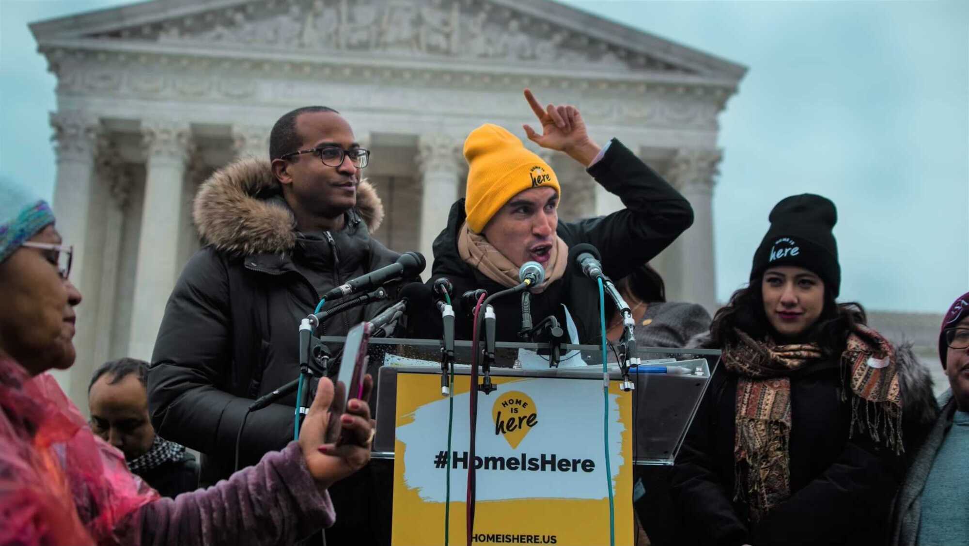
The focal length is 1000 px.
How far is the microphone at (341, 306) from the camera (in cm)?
307.0
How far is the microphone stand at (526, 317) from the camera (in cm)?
286.3
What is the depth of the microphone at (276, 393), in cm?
304.5
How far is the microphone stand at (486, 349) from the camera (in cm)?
262.7
